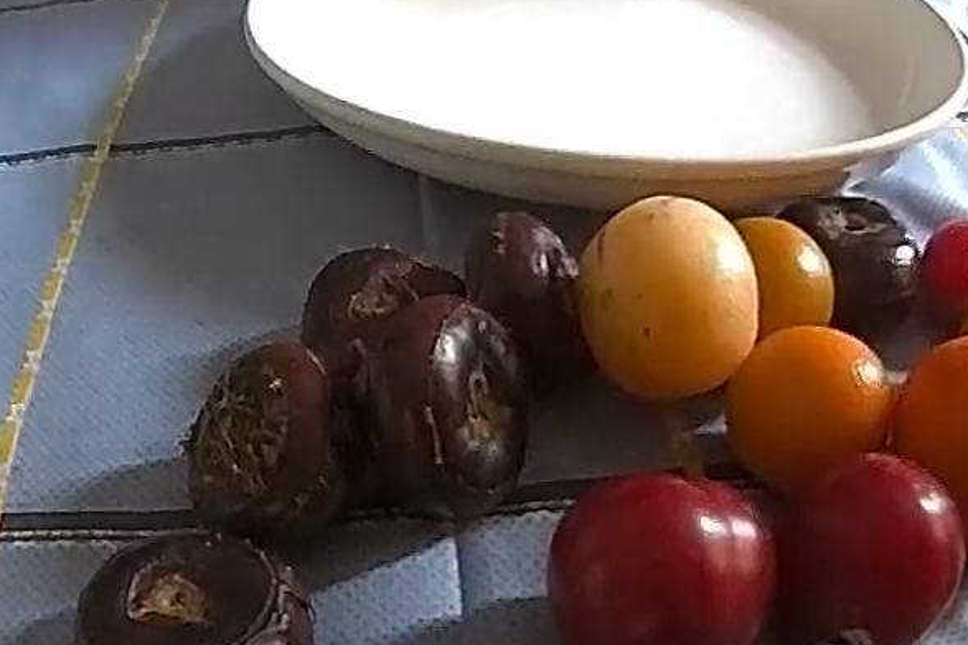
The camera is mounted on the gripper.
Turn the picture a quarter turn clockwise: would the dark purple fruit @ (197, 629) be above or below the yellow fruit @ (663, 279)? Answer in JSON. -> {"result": "above"}
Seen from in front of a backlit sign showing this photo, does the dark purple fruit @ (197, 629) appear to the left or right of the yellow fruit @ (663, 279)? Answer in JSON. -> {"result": "left"}
